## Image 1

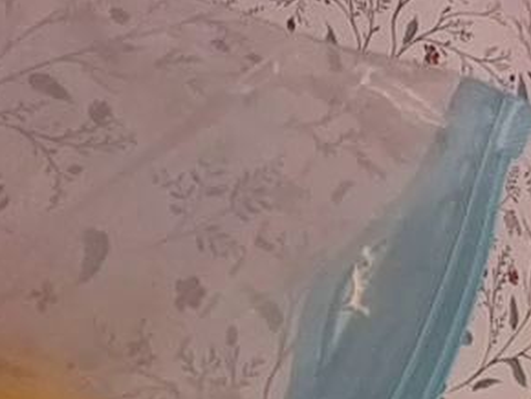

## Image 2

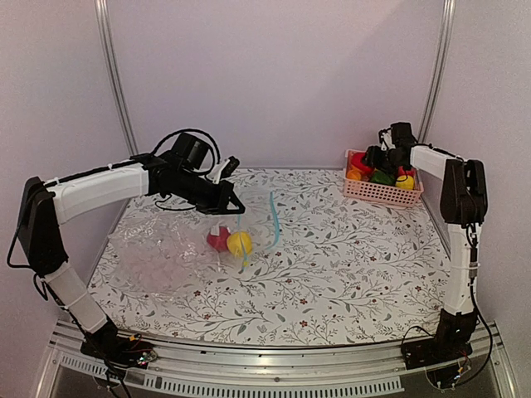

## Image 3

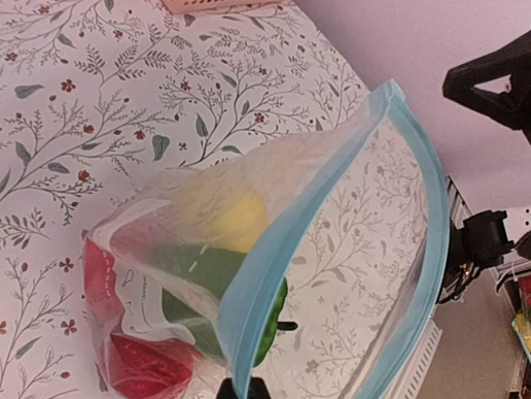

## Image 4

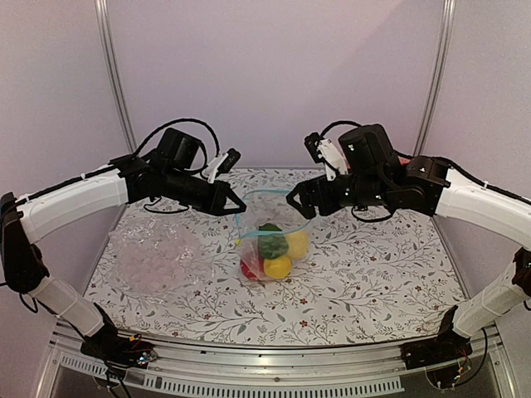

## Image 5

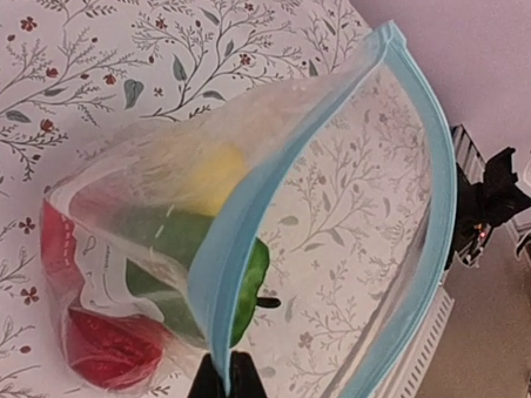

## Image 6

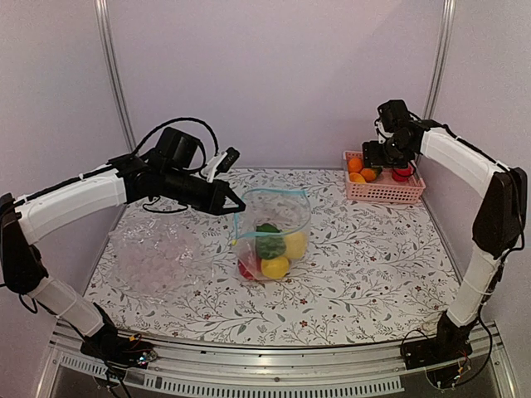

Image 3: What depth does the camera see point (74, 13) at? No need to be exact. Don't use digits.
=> thirty-six centimetres
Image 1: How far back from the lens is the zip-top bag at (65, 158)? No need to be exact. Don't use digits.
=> twenty-seven centimetres
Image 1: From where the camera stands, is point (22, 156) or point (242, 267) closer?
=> point (22, 156)
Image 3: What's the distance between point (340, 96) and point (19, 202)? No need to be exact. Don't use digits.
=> fifty-one centimetres
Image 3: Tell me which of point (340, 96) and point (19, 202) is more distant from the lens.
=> point (340, 96)
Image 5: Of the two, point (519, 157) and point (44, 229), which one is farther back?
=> point (519, 157)
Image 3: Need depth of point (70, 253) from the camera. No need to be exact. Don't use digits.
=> twenty-seven centimetres
